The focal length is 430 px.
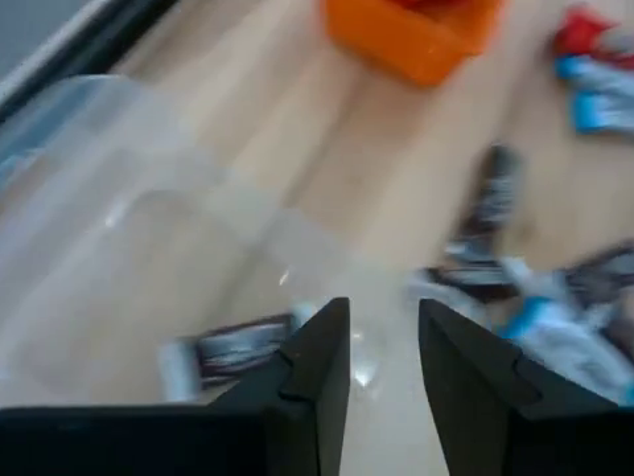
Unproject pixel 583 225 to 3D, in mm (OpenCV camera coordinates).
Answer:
(182, -9, 279)

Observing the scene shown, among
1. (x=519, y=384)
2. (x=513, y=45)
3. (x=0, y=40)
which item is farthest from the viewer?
(x=513, y=45)

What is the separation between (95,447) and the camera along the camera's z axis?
37 mm

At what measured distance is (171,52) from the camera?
0.927 feet

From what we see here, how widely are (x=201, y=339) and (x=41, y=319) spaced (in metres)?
0.08

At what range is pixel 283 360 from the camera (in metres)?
0.07

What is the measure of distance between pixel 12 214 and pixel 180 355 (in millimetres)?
120

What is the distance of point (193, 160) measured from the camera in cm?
26.1

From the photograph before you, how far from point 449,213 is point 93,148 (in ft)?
0.71

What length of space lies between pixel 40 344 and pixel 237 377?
99 mm

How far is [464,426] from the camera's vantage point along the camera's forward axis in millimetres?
75

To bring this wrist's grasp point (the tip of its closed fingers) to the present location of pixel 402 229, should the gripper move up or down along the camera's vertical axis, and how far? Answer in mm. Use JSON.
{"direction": "up", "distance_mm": 25}

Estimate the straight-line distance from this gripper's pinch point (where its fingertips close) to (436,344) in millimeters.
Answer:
22

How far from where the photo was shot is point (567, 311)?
0.25 meters

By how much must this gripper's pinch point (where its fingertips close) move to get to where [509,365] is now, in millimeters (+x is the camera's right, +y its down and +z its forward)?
(14, 1, -41)

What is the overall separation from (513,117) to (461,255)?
0.397ft

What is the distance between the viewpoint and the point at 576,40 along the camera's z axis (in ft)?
1.01

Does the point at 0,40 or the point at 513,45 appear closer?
the point at 0,40

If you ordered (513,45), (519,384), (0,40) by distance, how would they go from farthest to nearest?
(513,45)
(0,40)
(519,384)

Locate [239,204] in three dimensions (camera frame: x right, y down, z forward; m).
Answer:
(-0.045, -0.020, 0.256)

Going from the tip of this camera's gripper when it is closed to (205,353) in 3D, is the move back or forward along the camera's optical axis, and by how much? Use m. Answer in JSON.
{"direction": "forward", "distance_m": 0.108}

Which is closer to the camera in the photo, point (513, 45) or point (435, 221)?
point (435, 221)

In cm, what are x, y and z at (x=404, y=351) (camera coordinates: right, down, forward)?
(5.0, 6.4, 24.1)

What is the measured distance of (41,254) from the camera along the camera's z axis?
235 mm

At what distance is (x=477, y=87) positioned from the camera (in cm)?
30.4

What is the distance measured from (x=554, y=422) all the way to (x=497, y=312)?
222mm
